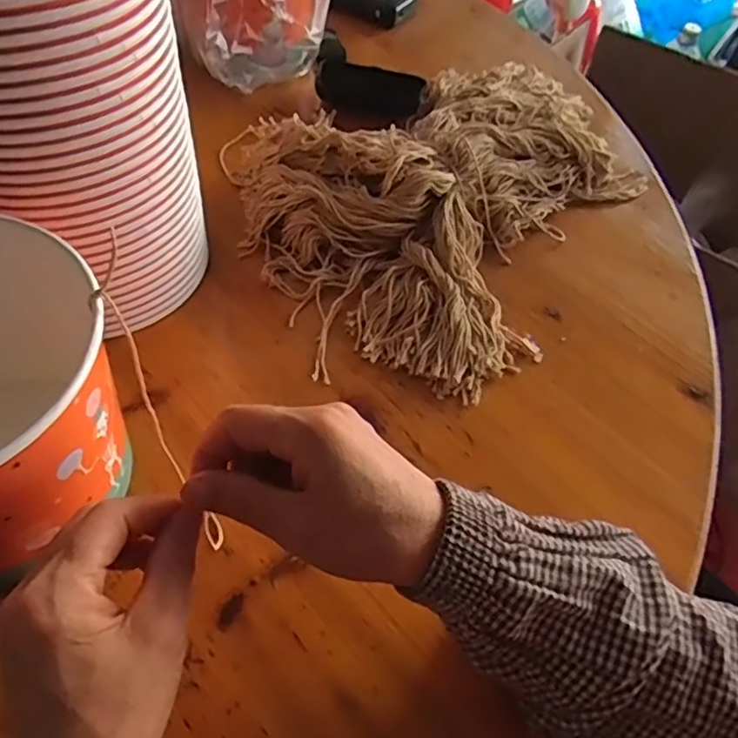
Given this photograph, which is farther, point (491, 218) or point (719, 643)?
point (491, 218)

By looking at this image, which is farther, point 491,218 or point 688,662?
point 491,218

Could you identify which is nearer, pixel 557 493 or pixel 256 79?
pixel 557 493

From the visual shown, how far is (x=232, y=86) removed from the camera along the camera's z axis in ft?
2.059

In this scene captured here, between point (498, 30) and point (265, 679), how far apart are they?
74.1 cm

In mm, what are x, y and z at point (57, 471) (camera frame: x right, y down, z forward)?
(-142, 47, 284)

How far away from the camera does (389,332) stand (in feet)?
1.507

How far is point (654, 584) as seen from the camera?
0.286m

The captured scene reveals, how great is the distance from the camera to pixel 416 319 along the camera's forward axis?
1.504 ft

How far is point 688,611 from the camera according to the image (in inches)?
11.53

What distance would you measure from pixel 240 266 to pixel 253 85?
250 mm

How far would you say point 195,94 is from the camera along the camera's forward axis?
0.614 metres

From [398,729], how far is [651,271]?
0.408m

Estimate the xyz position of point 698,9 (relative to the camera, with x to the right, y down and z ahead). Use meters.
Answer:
(1.060, -1.158, 1.996)

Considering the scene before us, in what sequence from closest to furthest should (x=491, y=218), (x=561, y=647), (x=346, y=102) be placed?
(x=561, y=647), (x=491, y=218), (x=346, y=102)

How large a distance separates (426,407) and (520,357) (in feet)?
0.283

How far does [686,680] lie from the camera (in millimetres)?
278

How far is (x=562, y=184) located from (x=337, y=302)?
249 millimetres

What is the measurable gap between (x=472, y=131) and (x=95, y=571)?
44.5 centimetres

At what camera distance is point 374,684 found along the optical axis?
32.5 cm

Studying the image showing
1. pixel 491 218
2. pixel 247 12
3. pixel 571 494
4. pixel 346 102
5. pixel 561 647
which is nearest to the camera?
pixel 561 647

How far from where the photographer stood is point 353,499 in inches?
9.92

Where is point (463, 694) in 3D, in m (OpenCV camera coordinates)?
(0.050, 0.172, 0.327)
